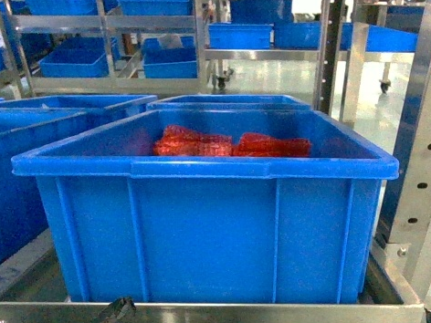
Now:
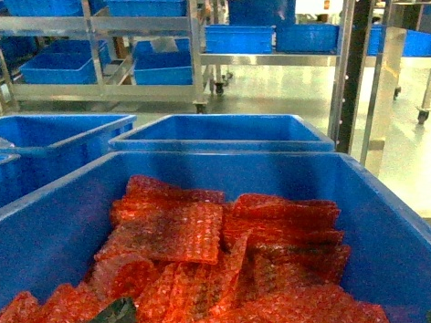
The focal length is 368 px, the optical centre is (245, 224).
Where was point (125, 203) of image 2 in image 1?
[163, 142]
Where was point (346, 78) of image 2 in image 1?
[325, 61]
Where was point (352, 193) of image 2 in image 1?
[319, 131]
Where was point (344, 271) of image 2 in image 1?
hidden
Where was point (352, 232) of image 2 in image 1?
[318, 155]
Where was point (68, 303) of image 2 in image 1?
hidden
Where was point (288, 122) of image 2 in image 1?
[280, 99]
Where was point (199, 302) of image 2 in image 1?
hidden
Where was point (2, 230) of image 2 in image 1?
[107, 133]
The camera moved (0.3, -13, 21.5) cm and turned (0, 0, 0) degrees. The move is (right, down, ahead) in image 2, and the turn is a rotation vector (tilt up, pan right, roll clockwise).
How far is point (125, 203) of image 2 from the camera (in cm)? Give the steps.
Same point in image 1: (163, 142)
Lens distortion: small
Without the rotation = (163, 142) rotated by (0, 0, 0) degrees = (163, 142)
Shift in y = 142 - 203 = -61 px
Pixels from centre = 142 - 224 = -82 px
Depth = (focal length * move down - pixels from centre * move ahead) / shift = (368 * (-13) - (-82) * 21.5) / (-61) = (-4784 - (-1763)) / (-61) = -3021 / (-61) = 49.5 cm
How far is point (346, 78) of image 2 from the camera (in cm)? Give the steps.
Same point in image 1: (325, 61)
Lens distortion: small
Without the rotation = (325, 61) rotated by (0, 0, 0) degrees = (325, 61)
Shift in x = 325 - 346 = -21 px
Pixels from centre = 325 - 245 = 80 px
Depth = (focal length * move right - pixels from centre * move ahead) / shift = (368 * 0.3 - 80 * 21.5) / (-21) = (110.4 - 1720) / (-21) = -1609.6 / (-21) = 76.6 cm
